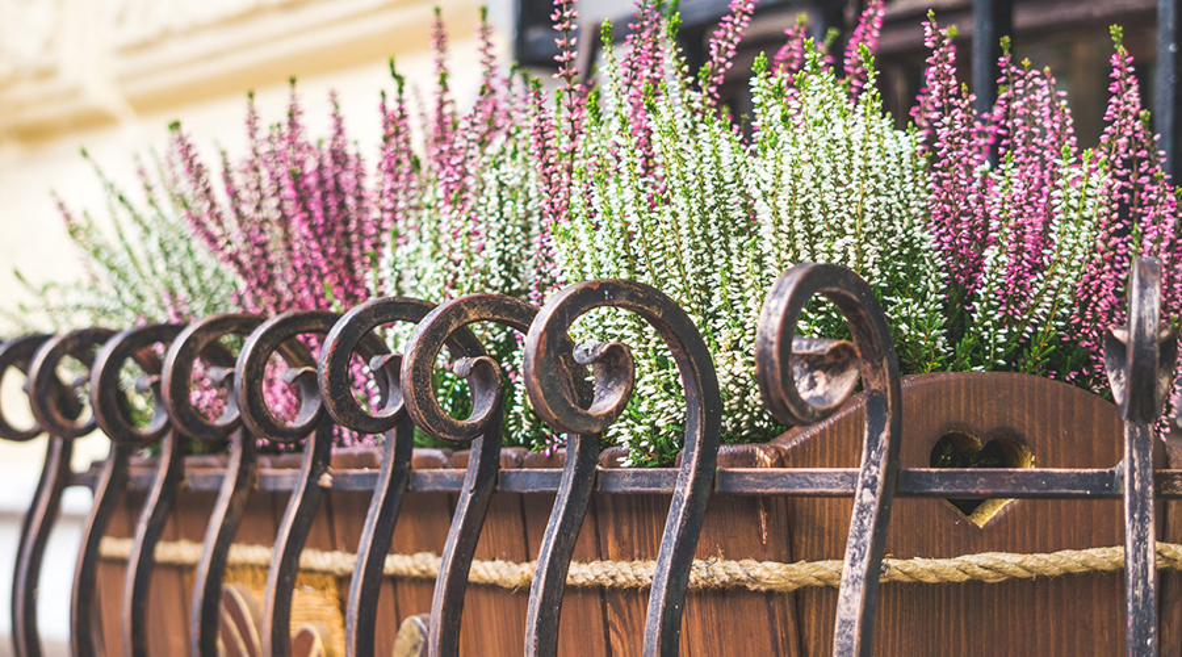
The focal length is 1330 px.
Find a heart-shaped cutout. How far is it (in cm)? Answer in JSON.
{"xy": [979, 457], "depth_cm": 86.3}
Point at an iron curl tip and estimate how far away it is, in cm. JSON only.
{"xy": [814, 359], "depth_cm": 71.0}
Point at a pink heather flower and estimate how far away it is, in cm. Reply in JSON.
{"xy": [954, 162], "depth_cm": 88.2}
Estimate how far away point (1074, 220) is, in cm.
86.0
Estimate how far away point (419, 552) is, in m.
0.995
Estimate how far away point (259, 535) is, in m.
1.119
